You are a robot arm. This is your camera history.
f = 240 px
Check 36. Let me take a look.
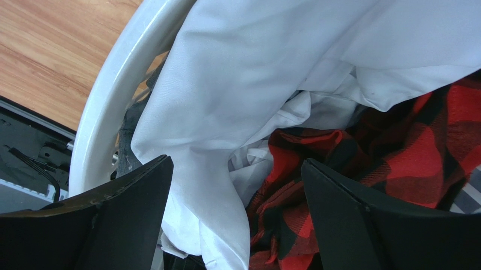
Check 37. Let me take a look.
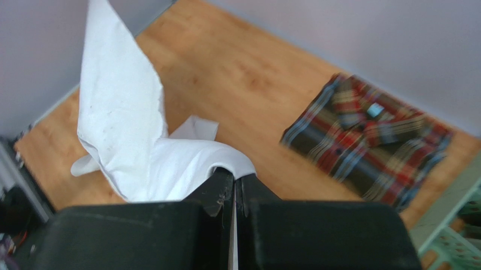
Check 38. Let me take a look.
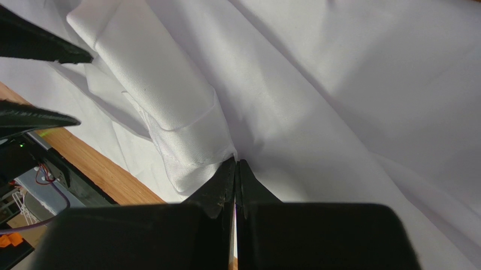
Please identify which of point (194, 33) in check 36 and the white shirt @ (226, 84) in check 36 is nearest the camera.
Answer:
Point (194, 33) in check 36.
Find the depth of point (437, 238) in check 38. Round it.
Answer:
About 13 cm from the camera.
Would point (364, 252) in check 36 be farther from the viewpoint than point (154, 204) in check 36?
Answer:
No
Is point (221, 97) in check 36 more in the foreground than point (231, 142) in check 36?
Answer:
Yes
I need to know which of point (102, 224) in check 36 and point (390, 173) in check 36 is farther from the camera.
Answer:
That would be point (390, 173) in check 36.
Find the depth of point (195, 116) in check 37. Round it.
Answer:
Approximately 62 cm.
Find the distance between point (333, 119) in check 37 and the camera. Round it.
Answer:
Somewhere near 52 cm.
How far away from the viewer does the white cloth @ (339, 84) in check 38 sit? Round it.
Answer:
About 12 cm.
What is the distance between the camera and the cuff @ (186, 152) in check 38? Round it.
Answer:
The camera is 15 cm from the cuff @ (186, 152) in check 38.
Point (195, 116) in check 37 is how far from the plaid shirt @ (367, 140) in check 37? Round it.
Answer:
Around 40 cm, point to point.
